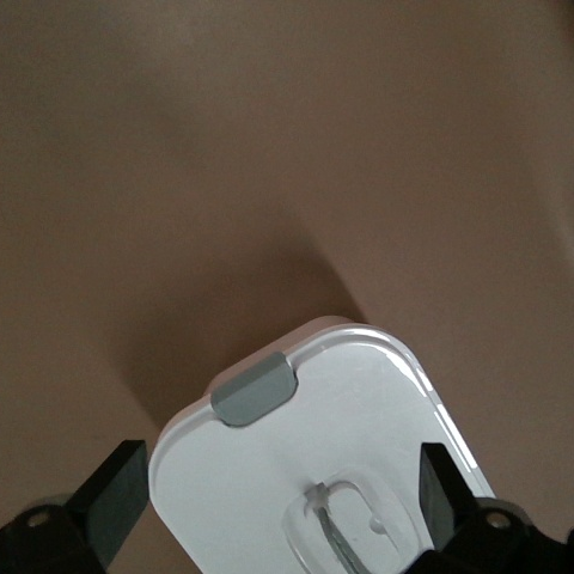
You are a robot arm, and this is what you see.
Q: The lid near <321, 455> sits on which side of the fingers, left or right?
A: Right.
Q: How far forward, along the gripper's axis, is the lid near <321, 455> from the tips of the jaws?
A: ~19.8 centimeters.
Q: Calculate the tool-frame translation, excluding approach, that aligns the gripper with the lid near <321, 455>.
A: 1.7 centimeters right, then 8.5 centimeters down.
